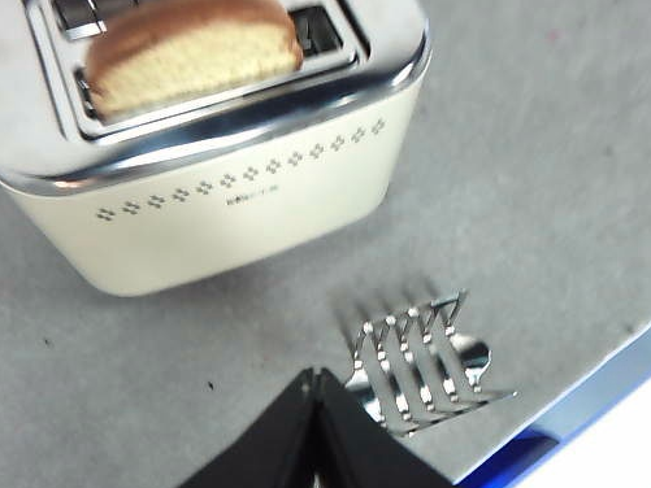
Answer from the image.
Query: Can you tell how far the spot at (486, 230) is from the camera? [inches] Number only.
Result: 19.1
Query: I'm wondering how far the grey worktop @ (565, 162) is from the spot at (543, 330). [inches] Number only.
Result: 6.1
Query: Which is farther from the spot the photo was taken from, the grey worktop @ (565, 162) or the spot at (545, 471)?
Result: grey worktop @ (565, 162)
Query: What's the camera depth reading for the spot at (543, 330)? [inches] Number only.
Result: 17.9
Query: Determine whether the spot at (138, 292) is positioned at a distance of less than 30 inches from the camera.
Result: Yes.
